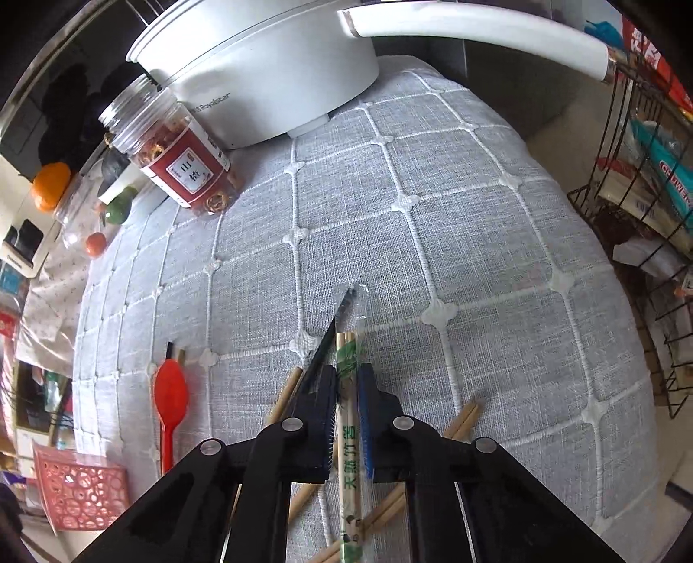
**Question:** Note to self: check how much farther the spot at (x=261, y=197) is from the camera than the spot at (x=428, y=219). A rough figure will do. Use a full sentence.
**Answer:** Behind the spot at (x=428, y=219), at a greater camera distance, sits the spot at (x=261, y=197), by 50 mm.

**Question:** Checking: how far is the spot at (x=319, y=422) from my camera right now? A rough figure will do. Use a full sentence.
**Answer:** The spot at (x=319, y=422) lies at roughly 80 mm from the camera.

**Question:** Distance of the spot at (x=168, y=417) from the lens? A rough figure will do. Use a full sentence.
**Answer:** The distance from the camera to the spot at (x=168, y=417) is 134 mm.

